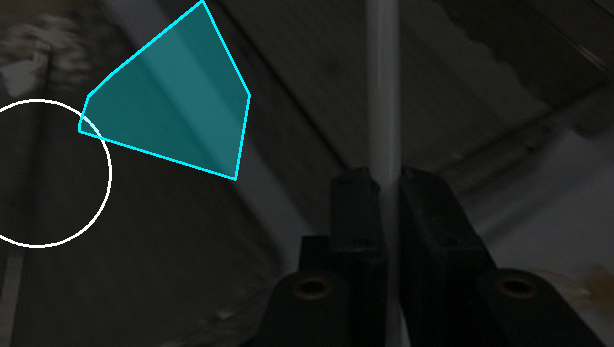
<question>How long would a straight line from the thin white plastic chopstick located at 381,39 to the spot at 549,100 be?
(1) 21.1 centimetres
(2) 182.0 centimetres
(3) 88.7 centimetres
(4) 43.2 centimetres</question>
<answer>1</answer>
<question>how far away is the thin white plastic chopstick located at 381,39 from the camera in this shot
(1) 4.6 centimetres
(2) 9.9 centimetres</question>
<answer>2</answer>
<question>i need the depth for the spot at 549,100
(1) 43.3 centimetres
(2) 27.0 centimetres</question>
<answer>2</answer>
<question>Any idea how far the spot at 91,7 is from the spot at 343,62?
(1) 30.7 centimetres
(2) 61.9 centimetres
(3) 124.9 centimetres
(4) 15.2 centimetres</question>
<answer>4</answer>
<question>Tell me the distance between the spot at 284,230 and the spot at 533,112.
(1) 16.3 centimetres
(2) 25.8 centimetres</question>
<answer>1</answer>
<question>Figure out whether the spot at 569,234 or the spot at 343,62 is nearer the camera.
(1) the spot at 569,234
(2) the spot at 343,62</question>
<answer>1</answer>
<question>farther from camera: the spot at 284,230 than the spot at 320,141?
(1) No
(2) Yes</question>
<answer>2</answer>
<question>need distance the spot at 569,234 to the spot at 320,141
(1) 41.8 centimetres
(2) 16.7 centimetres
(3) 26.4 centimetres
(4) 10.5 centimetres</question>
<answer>2</answer>
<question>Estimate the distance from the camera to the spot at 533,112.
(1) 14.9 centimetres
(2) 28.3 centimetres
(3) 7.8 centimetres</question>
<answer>2</answer>
